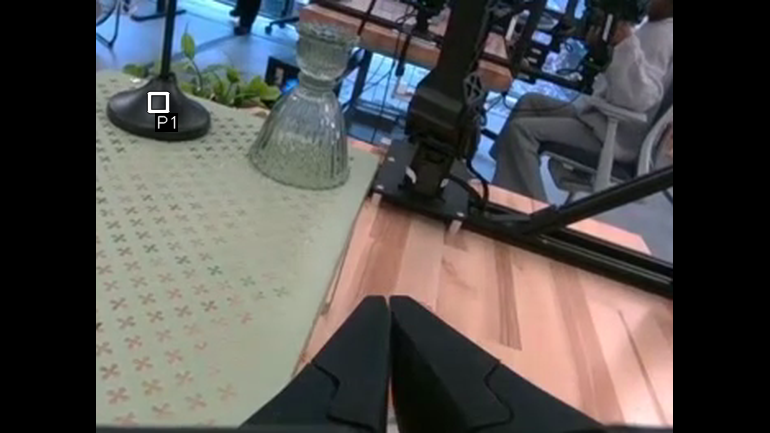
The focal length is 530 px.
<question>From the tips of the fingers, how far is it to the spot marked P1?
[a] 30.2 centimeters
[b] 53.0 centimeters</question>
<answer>a</answer>
